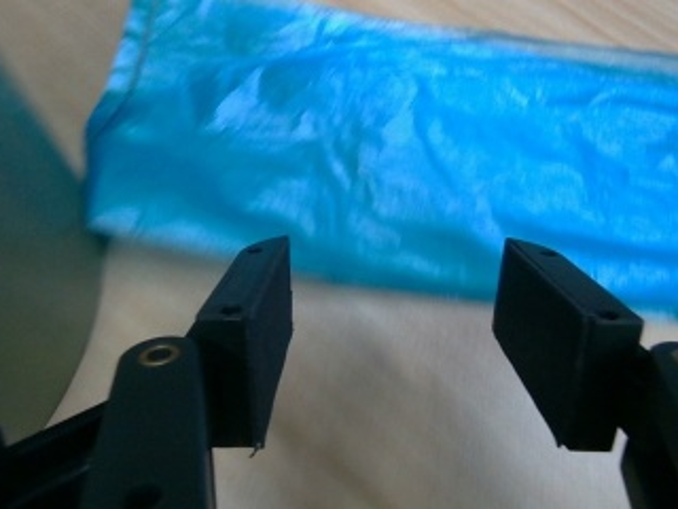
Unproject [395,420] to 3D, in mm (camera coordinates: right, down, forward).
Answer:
(17, 49, 134)

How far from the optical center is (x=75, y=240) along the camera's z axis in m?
0.14

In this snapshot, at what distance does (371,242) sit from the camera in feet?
0.51

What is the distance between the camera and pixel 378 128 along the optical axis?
17.6cm

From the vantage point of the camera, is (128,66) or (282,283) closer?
(282,283)

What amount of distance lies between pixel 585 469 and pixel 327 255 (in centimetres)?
10.0

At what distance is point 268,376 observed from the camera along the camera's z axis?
0.08 meters

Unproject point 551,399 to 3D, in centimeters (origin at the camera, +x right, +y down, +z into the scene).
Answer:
(3.7, 2.5, 7.9)

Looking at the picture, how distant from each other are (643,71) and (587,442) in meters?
0.18

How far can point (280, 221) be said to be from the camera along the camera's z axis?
6.22 inches

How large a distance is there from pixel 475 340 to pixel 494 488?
4.2 cm

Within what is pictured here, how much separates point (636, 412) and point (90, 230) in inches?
6.07

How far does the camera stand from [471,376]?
140 mm

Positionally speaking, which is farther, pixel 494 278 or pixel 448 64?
pixel 448 64

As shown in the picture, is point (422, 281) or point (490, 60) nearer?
point (422, 281)

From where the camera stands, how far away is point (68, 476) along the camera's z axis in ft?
0.20

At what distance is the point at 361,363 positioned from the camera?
0.14 m

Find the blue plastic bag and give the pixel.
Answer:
(492,168)
